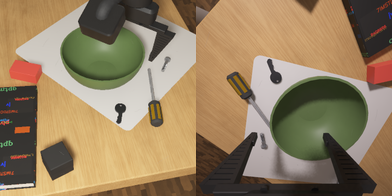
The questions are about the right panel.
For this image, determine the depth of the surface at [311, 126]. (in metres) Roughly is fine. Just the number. 0.23
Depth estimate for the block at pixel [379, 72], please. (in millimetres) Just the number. 186
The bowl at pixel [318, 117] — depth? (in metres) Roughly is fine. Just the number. 0.23
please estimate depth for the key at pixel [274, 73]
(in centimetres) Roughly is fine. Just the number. 19
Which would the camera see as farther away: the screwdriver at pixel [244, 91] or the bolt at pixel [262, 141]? bolt
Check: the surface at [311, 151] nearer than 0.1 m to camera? no
